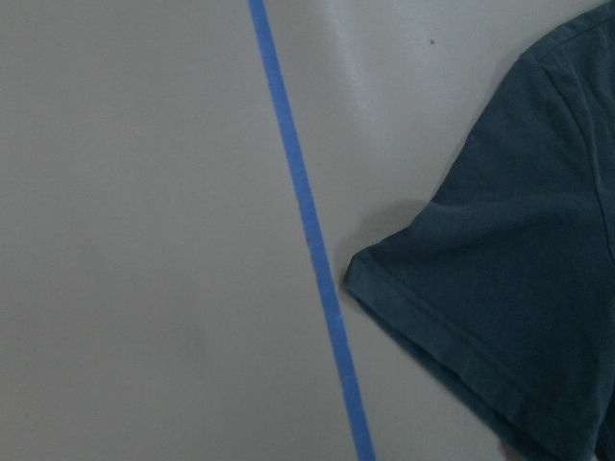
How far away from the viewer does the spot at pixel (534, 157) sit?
12.4 inches
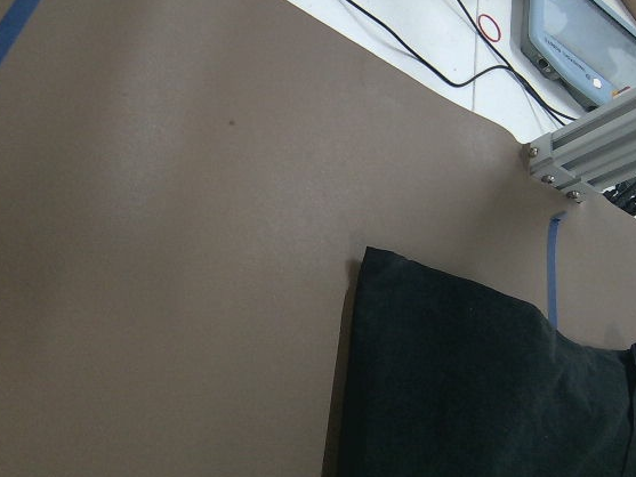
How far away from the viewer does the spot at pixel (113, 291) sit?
9.7 inches
